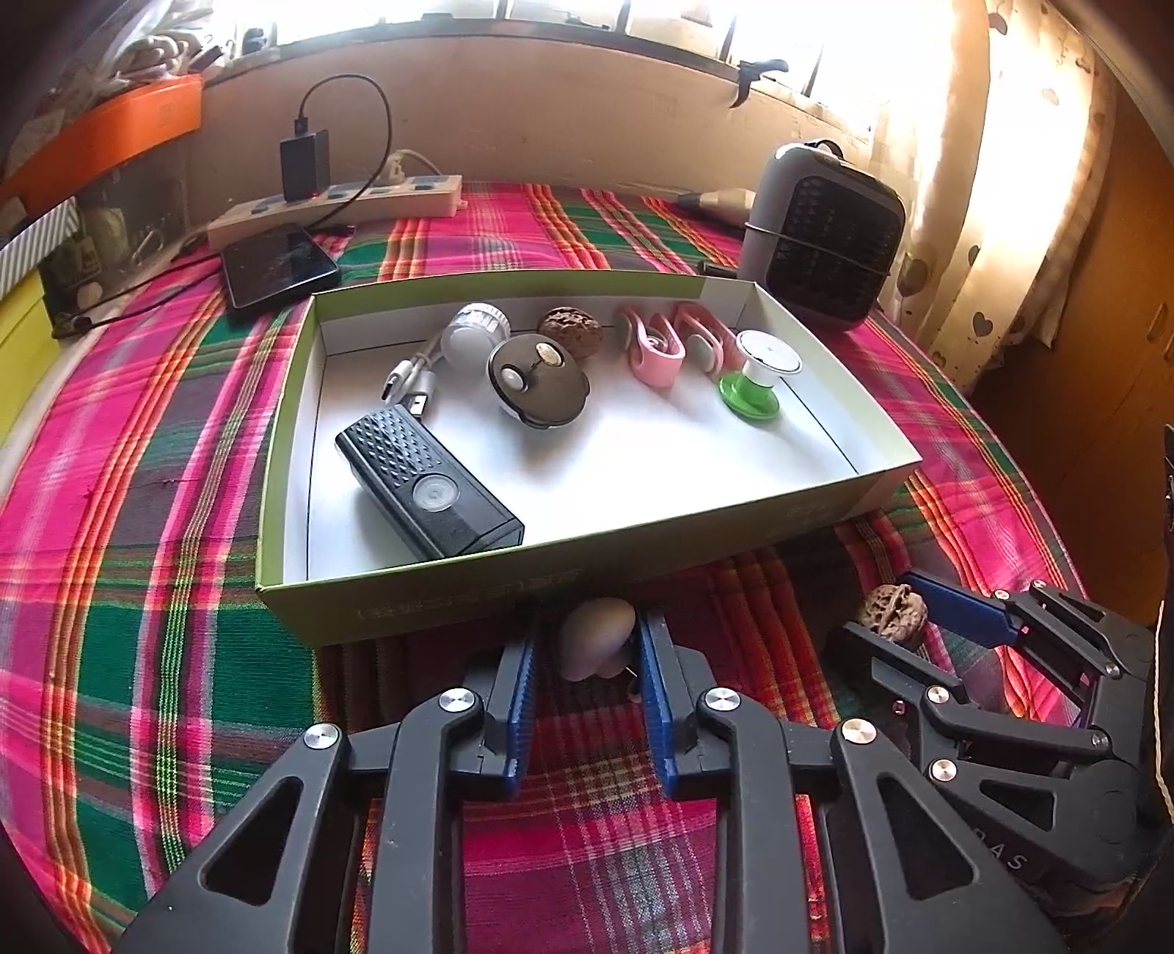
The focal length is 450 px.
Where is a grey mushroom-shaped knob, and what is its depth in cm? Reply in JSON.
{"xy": [593, 637], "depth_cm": 10.9}
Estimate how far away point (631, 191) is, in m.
0.484
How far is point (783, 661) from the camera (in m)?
0.133
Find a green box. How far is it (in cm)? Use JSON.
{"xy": [439, 599], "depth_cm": 10.7}
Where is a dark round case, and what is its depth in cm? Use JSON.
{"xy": [537, 382], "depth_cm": 16.5}
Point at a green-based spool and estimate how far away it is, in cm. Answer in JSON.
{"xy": [753, 374], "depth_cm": 19.3}
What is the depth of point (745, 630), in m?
0.138
